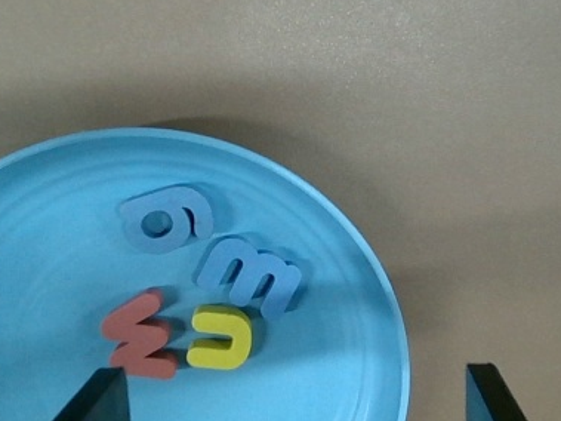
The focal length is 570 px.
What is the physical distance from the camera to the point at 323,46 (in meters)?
0.22

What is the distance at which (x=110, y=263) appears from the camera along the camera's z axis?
0.757ft

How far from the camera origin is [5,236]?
224mm

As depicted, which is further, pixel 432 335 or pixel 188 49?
pixel 432 335

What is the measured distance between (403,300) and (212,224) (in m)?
0.09

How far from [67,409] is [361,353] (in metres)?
0.13

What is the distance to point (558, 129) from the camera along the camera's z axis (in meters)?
0.23

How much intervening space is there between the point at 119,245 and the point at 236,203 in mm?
48

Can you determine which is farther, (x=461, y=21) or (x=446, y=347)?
(x=446, y=347)

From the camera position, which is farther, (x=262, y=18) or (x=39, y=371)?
(x=39, y=371)

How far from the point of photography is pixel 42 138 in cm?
22.4

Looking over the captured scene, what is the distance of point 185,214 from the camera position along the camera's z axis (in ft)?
0.72

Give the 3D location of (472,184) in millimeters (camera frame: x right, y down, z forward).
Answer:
(80, -11, 231)

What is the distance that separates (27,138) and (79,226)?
0.126ft

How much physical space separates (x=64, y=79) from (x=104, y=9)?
3.0 cm

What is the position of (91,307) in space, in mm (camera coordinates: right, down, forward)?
(-73, 37, 235)

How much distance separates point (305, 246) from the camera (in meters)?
0.23

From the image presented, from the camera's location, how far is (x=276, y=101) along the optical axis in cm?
22.3

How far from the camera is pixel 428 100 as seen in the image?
0.732 feet

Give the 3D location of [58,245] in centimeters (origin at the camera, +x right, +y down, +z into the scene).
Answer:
(-8.4, 1.3, 22.8)
